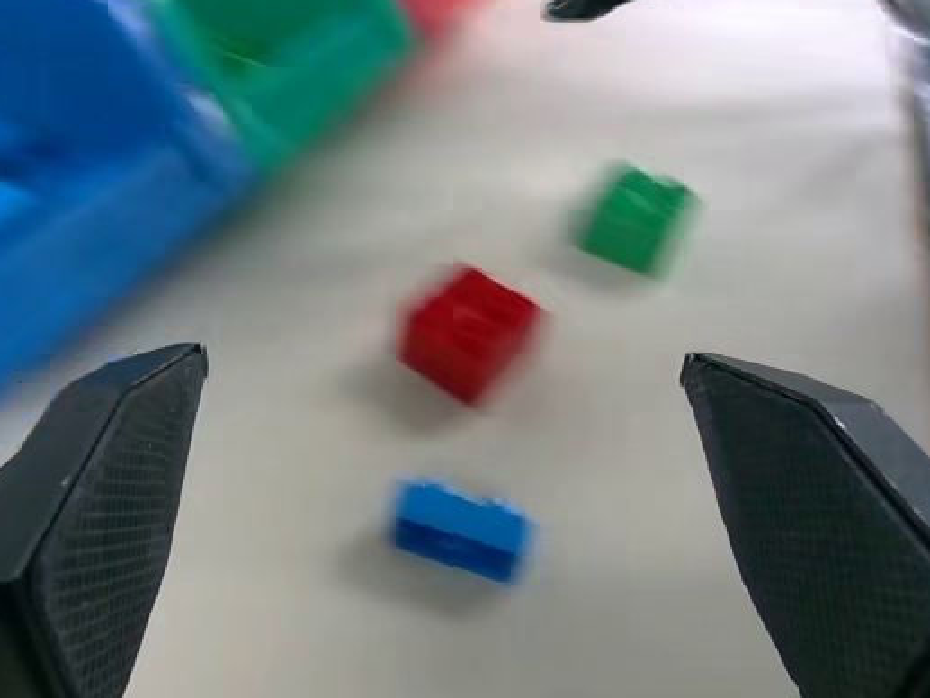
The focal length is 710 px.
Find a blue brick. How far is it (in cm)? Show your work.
Position in the image: (463, 527)
Endpoints: (395, 507), (526, 551)
Apparent size = √((526 - 395)² + (551 - 507)²) = 138 px
Physical size ≈ 3.1 cm
Distance = focal length × physical size / apparent size = 710 × 3.1 / 138 = 15.9 cm
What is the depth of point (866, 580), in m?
0.064
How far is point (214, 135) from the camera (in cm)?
21.7
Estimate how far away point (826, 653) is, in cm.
6.9
